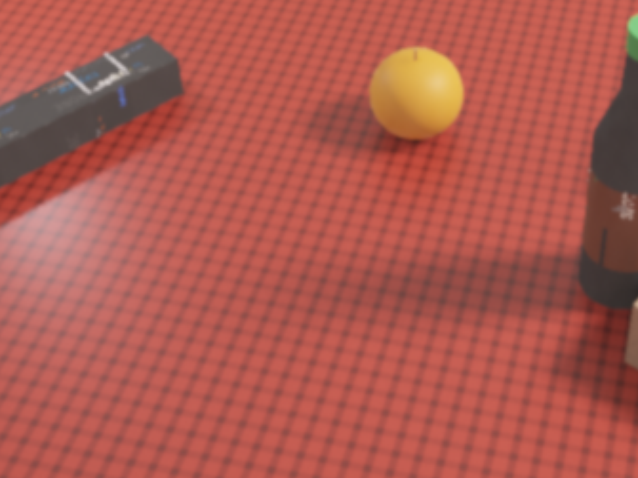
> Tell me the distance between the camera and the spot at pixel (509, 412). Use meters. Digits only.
0.884
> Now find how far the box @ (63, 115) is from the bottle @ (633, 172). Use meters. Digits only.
0.469
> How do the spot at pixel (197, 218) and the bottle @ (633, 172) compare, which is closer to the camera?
bottle @ (633, 172)
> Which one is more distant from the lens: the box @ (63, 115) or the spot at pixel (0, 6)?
spot at pixel (0, 6)
